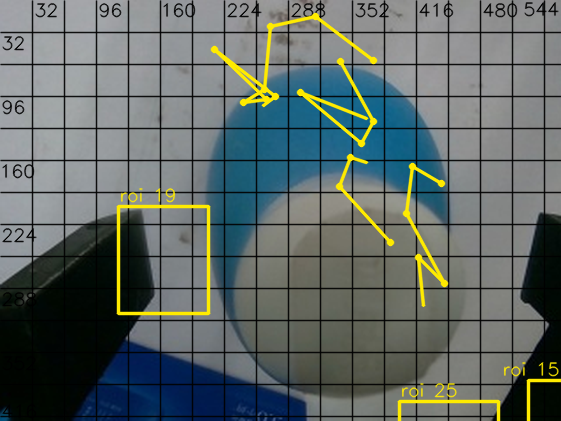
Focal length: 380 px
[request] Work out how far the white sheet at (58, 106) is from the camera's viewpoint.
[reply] About 231 millimetres
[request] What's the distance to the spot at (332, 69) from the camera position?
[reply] About 221 millimetres
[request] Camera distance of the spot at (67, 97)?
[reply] About 230 millimetres
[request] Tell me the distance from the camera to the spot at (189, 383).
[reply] About 249 millimetres
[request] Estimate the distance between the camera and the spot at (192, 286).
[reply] About 256 millimetres
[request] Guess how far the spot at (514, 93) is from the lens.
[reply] About 221 millimetres
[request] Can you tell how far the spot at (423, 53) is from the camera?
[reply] About 218 millimetres
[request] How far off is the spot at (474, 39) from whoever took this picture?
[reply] About 215 millimetres
